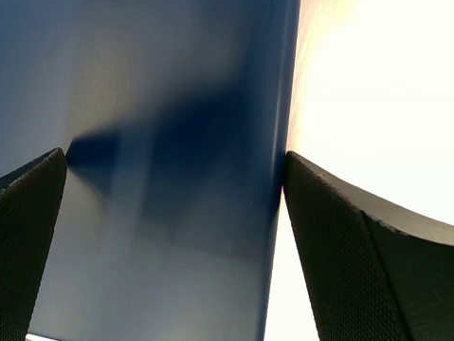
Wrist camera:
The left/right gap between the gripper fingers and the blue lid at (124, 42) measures 0.02 m to the left.
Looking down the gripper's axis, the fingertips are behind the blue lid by 0.03 m.
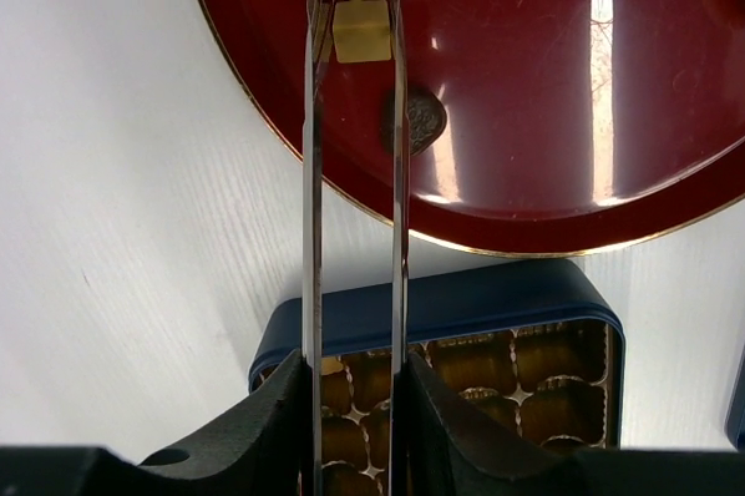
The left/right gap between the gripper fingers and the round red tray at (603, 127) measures 0.12 m to the right.
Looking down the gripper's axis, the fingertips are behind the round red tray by 0.13 m.
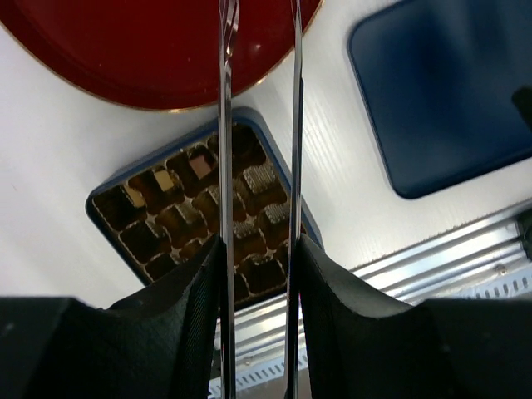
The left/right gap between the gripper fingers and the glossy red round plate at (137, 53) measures 0.11 m to the left.
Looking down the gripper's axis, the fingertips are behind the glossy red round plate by 0.21 m.
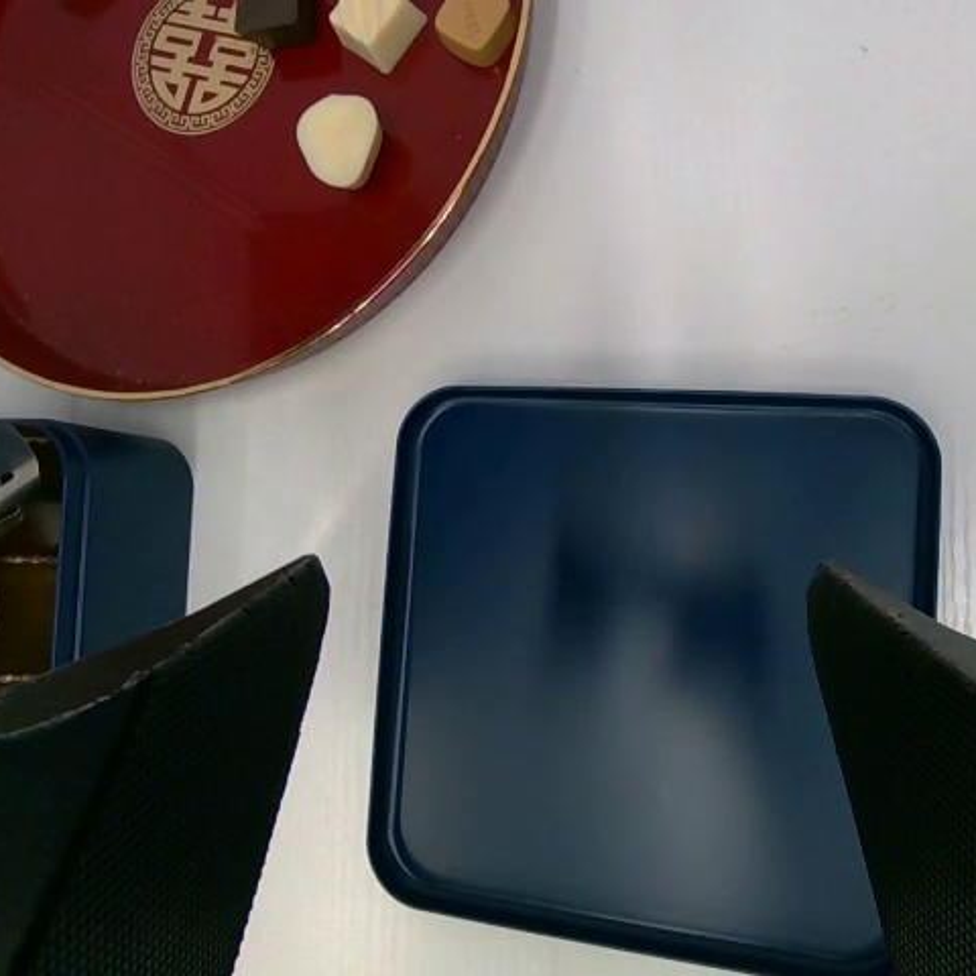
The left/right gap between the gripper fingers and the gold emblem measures 0.16 m to the left.
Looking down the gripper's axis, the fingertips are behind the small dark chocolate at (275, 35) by 0.25 m.
